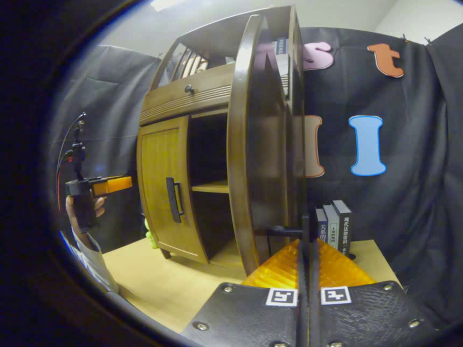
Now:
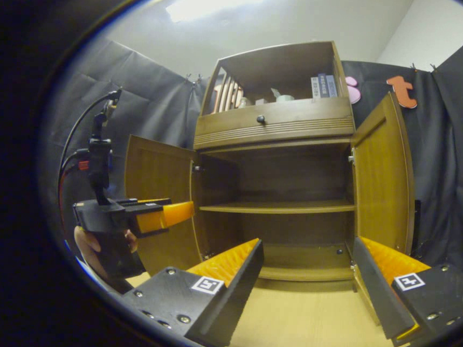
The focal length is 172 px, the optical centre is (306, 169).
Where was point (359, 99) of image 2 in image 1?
[331, 64]
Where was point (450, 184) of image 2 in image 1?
[437, 169]
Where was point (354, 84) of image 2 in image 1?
[327, 49]
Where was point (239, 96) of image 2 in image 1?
[201, 68]
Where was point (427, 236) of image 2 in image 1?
[404, 228]
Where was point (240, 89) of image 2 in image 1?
[204, 62]
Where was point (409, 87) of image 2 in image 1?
[395, 55]
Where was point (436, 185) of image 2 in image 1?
[420, 169]
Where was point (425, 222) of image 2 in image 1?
[402, 212]
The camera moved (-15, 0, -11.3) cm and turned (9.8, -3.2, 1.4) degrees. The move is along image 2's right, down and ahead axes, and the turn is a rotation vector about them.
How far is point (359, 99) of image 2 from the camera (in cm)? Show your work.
Match in image 1: (331, 64)
Lens distortion: too large to triangulate
Depth by eye ≈ 85.7 cm
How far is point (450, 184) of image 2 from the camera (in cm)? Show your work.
Match in image 1: (437, 169)
Lens distortion: too large to triangulate
Depth by eye ≈ 68.2 cm
